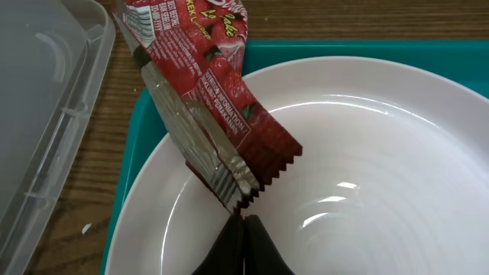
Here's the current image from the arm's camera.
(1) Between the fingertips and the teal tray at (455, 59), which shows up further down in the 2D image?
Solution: In the 2D image, the fingertips appear further down.
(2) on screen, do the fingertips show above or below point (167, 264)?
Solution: The fingertips appear above point (167, 264) in the photo.
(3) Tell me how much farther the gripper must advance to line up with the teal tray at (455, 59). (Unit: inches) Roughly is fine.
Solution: 2 inches forward.
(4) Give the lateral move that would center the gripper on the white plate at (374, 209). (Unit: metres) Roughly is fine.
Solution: That's 0.06 metres to the right.
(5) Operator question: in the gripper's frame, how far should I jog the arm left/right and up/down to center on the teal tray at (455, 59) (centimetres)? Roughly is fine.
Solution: It's 11 centimetres to the right and 5 centimetres up.
